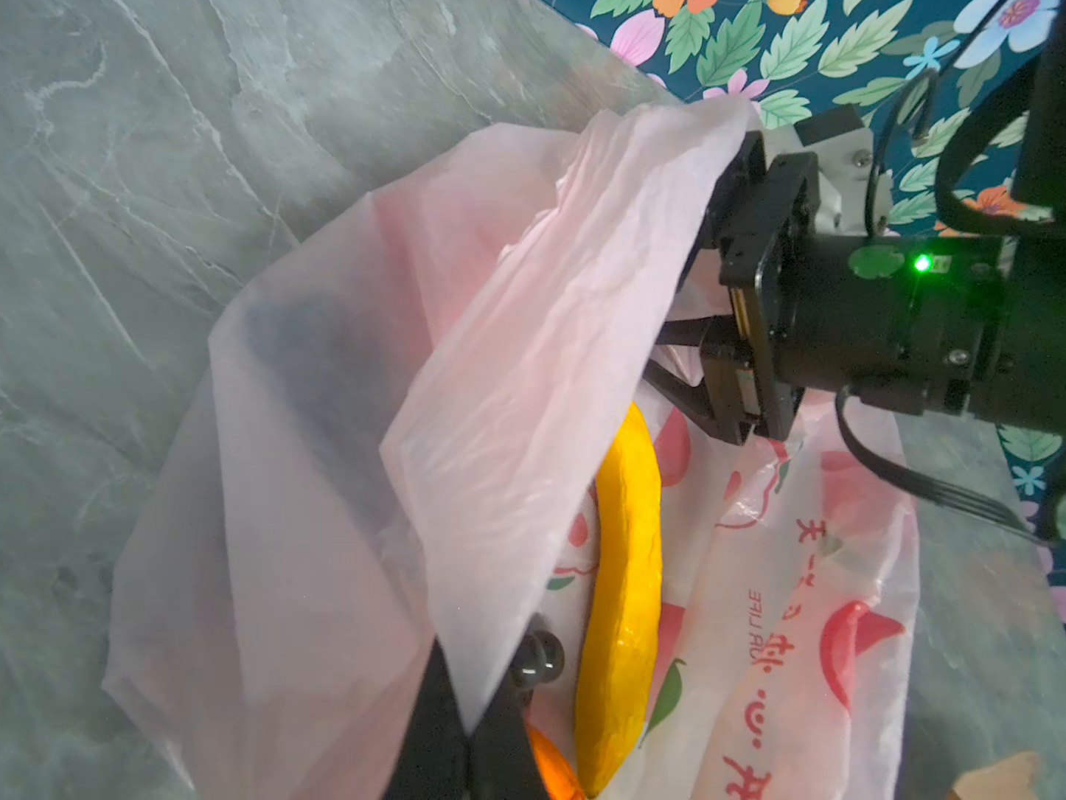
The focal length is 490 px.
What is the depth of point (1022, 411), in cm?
15.1
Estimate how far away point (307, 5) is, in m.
0.270
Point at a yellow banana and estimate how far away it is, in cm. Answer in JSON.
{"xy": [618, 650], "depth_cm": 20.5}
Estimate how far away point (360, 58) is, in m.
0.276
